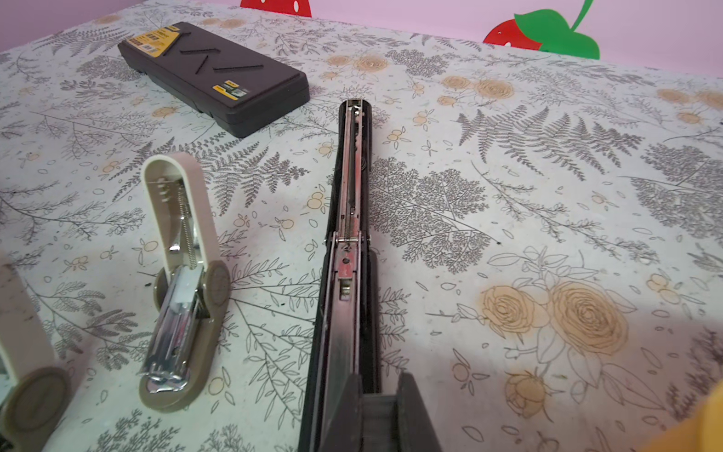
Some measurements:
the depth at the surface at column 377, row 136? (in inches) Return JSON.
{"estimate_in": 10.8}
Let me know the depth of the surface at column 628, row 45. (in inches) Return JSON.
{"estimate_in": 13.8}
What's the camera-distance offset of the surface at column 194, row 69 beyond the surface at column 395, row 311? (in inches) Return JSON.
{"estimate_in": 6.0}
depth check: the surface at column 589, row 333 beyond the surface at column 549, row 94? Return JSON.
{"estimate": false}
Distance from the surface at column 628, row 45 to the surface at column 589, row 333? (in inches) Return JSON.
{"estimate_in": 15.2}
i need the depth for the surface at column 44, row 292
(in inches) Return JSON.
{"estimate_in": 7.7}
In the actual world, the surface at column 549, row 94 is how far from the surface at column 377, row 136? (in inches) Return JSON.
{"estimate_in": 7.5}
